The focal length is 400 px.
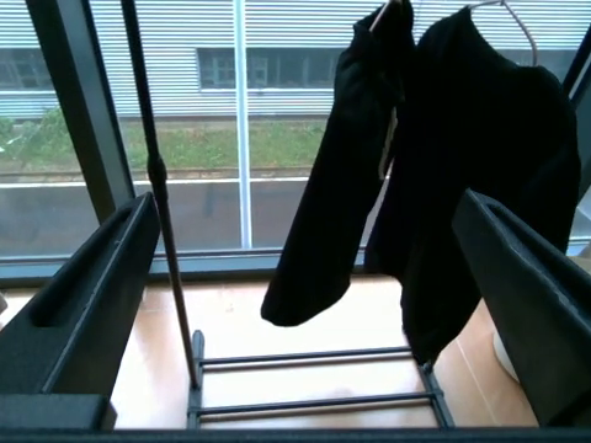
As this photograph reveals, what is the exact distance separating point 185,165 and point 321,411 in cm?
93.3

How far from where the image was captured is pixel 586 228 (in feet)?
5.412

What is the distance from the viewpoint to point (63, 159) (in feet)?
4.589

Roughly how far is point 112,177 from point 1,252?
801 millimetres

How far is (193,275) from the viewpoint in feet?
5.212

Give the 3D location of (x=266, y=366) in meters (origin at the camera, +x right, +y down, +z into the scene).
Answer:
(-0.098, 0.478, 1.312)

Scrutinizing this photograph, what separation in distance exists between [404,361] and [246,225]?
75.4cm

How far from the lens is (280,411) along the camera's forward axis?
3.941 ft

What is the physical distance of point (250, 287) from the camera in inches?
61.95

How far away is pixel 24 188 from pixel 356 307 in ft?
4.341

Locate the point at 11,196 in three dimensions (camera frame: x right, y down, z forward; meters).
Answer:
(-1.065, -0.095, 1.435)

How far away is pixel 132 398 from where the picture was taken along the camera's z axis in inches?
47.85

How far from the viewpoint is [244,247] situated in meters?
1.654

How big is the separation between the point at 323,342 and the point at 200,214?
0.665m

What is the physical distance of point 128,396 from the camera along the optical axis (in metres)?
1.219

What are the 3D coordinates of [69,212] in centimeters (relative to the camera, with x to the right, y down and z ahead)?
(-89.5, -3.7, 153.1)

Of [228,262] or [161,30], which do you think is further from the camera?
[228,262]

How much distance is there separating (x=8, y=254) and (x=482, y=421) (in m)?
1.891

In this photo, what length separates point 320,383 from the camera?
1.277 meters

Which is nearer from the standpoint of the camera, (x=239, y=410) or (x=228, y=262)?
(x=239, y=410)
